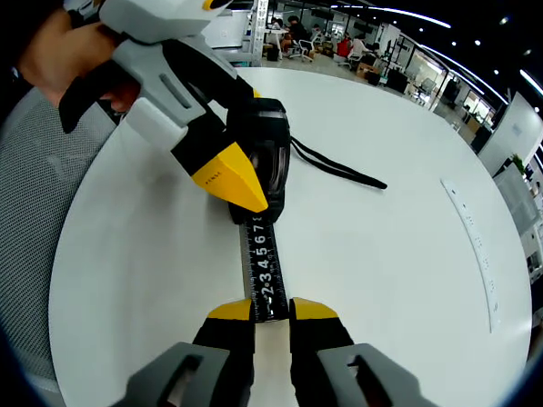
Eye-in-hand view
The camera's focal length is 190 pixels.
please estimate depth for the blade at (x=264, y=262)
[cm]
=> 13.1
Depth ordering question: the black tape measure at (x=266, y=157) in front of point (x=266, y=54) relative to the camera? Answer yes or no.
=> yes
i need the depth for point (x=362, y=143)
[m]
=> 0.254
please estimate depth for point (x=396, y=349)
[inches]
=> 3.9
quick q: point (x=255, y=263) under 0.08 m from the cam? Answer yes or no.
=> no
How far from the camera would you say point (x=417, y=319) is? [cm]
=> 11.5
